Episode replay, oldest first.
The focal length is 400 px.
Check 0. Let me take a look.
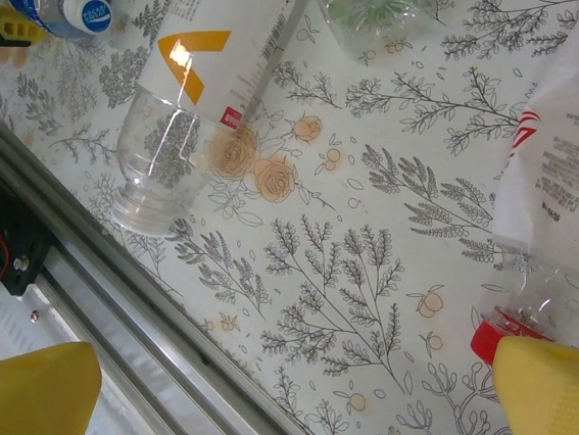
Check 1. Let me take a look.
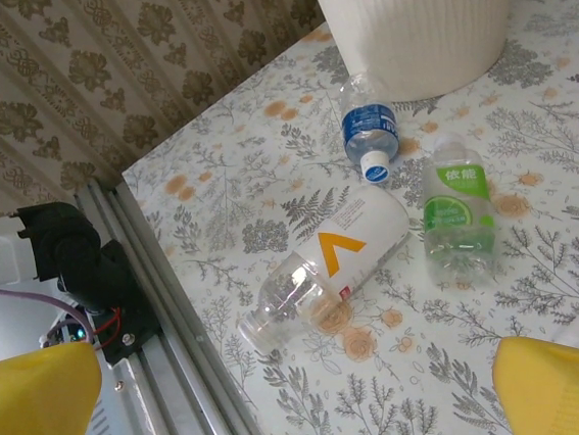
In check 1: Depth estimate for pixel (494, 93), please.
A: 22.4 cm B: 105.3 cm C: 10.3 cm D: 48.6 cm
D

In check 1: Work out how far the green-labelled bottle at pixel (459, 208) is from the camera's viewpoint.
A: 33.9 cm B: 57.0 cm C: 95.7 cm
A

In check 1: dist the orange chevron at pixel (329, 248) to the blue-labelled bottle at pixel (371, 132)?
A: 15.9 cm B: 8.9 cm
A

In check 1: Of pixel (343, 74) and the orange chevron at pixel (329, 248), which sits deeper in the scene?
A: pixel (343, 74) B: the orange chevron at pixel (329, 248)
A

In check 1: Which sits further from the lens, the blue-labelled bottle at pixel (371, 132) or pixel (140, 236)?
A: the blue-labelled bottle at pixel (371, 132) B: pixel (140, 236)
B

